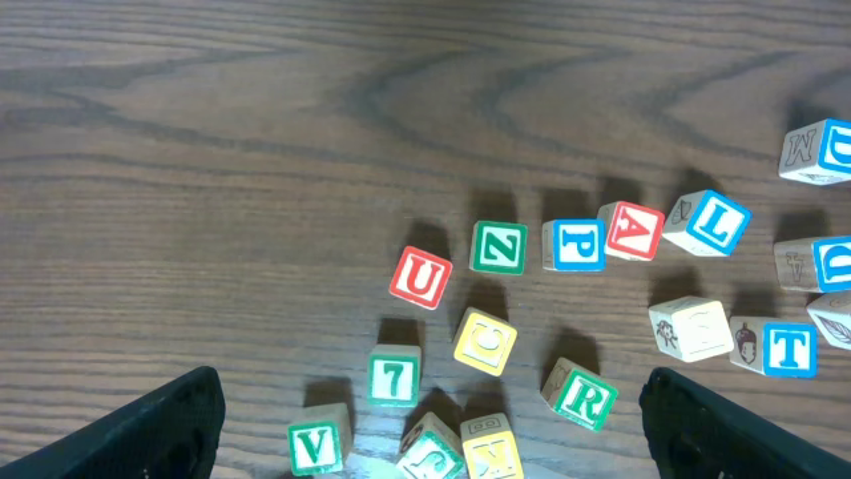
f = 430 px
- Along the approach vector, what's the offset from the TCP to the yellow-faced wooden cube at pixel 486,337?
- Looks like 13.2 centimetres.
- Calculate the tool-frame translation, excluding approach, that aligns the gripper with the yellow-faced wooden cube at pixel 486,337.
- You'd move 3.4 centimetres right and 9.1 centimetres down.
